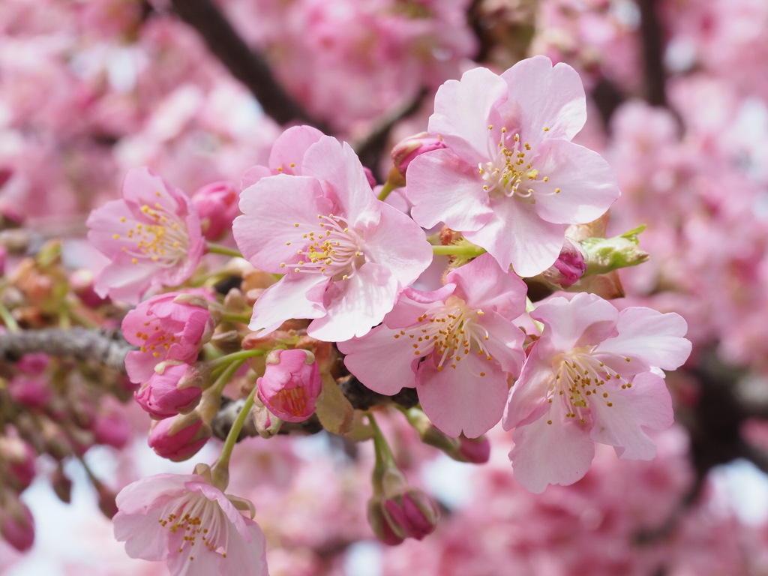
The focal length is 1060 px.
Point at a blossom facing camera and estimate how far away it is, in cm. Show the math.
Pixel: (511, 163)
Edge pixels: (508, 268), (514, 65)
Span in pixels = sqrt((514 - 508)^2 + (268 - 65)^2) = 203 px
Real span: about 3.2 cm
Distance from the camera = focal length * real span / span in pixels = 1060 * 3.2 / 203 = 16.7 cm
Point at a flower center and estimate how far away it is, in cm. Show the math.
Pixel: (449, 333)
Edge pixels: (394, 334), (487, 334)
Span in pixels = 487 - 394 = 93 px
Real span: about 1.4 cm
Distance from the camera = focal length * real span / span in pixels = 1060 * 1.4 / 93 = 16.0 cm
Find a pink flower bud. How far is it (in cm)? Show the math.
Pixel: (165, 331)
Edge pixels: (125, 361), (205, 302)
Span in pixels = sqrt((205 - 125)^2 + (361 - 302)^2) = 99 px
Real span: about 1.6 cm
Distance from the camera = focal length * real span / span in pixels = 1060 * 1.6 / 99 = 17.1 cm
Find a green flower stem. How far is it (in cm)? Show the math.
Pixel: (233, 433)
Edge pixels: (221, 489), (244, 360)
Span in pixels = sqrt((244 - 221)^2 + (489 - 360)^2) = 131 px
Real span: about 2.1 cm
Distance from the camera = focal length * real span / span in pixels = 1060 * 2.1 / 131 = 17.0 cm
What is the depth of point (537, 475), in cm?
16.5
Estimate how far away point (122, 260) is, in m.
0.201
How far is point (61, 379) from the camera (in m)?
0.243
